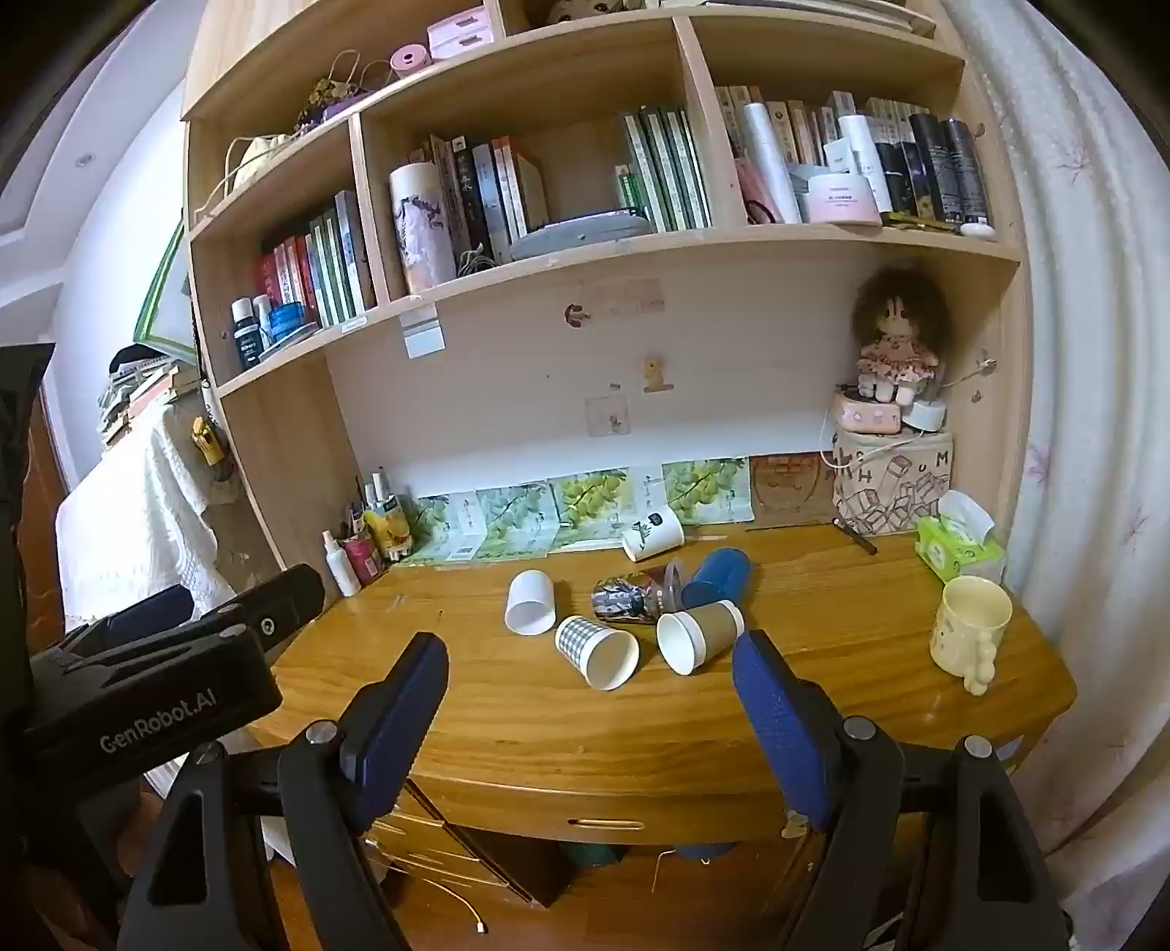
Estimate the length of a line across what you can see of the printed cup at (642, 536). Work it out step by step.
True size ≈ 9.7 cm
Edges: (622, 545), (680, 522)
Size in pixels = sqrt((680 - 622)^2 + (545 - 522)^2) = 62 px
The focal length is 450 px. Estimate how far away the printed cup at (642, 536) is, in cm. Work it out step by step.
Depth = focal length * true size / size in pixels = 450 * 9.7 / 62 = 70.4 cm
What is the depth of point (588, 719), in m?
0.45
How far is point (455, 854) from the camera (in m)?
0.58
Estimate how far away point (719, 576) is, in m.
0.55
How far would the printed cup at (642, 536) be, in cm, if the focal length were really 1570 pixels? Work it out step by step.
Depth = focal length * true size / size in pixels = 1570 * 9.7 / 62 = 245.6 cm
